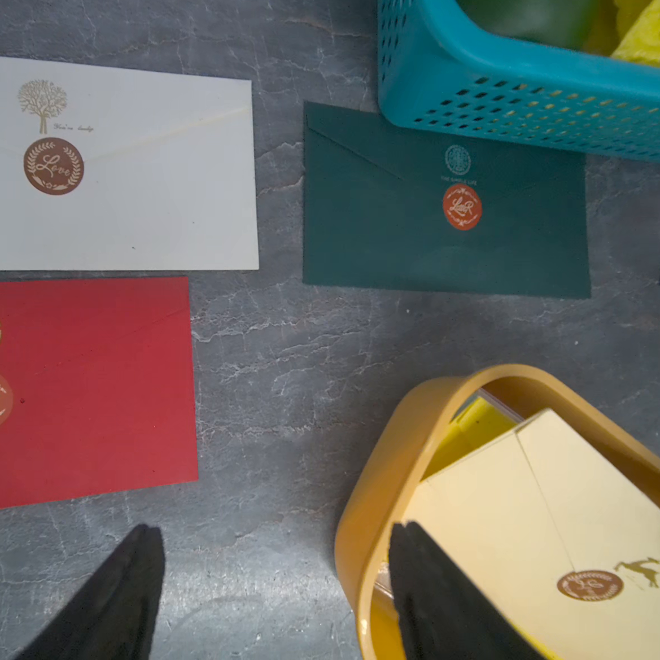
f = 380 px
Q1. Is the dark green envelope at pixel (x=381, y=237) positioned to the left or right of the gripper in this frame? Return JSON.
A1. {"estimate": "right"}

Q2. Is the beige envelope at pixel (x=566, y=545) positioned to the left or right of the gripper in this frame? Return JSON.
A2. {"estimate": "right"}

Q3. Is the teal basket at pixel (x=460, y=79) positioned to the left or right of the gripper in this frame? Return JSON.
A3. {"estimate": "right"}

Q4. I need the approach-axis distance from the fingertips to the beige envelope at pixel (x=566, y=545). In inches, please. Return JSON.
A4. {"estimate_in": 2.6}

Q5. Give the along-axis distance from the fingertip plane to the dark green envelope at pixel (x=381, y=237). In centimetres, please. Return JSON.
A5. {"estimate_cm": 18.3}

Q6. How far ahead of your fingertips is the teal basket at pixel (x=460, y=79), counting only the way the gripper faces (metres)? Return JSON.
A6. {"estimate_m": 0.154}

